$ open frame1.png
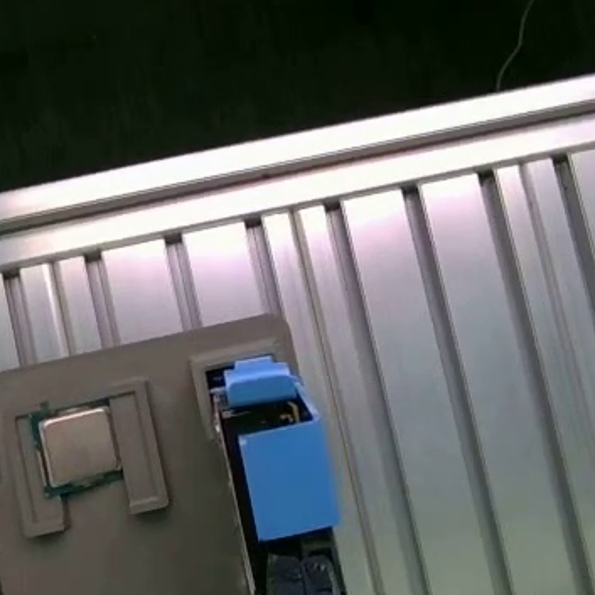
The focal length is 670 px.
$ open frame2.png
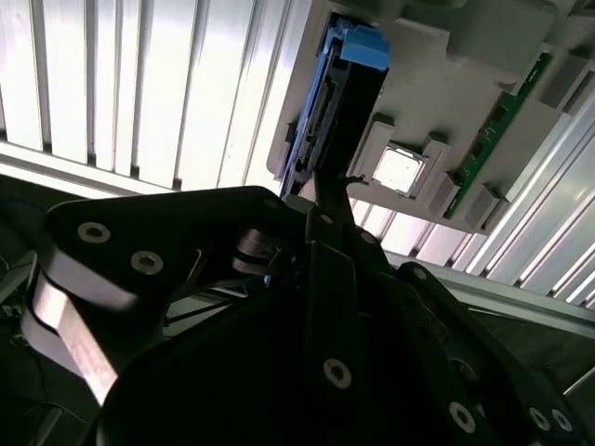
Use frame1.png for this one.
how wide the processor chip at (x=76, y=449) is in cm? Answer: 3.1
